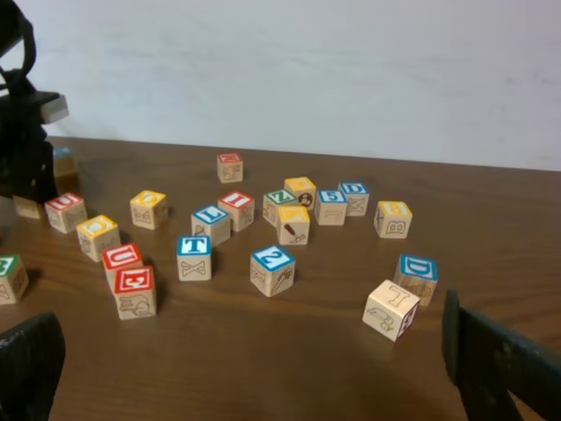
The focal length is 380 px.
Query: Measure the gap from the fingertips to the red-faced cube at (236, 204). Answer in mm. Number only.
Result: 323
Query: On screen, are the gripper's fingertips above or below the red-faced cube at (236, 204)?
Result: below
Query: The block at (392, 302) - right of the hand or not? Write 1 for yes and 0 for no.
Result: 1
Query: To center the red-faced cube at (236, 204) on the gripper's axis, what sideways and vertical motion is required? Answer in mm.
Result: 17 left / 96 down
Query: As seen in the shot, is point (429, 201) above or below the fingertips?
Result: above
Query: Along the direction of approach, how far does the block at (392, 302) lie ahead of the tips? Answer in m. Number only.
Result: 0.170
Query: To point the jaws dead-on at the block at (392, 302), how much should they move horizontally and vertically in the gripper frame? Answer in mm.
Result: 111 right / 120 down
